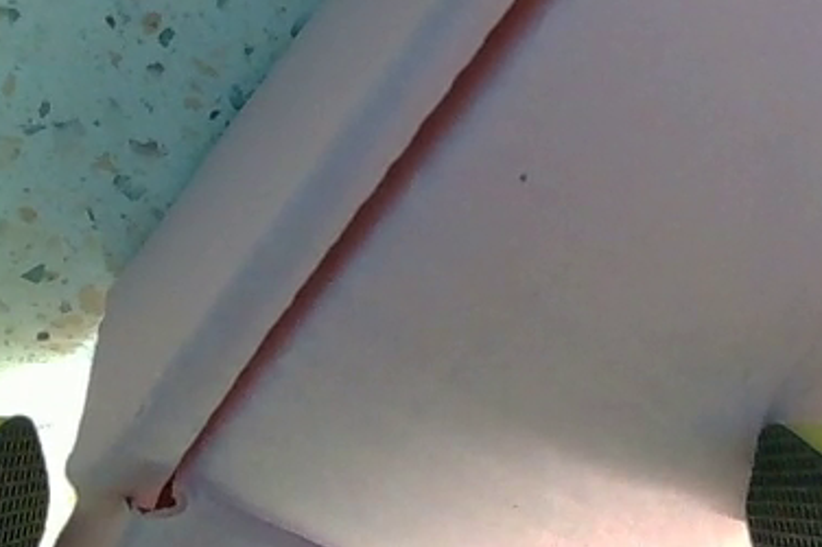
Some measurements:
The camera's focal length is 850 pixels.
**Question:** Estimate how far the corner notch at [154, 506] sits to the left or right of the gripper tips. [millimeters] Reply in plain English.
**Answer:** The left/right displacement of the corner notch at [154, 506] relative to the tool tip is 21 mm to the left.

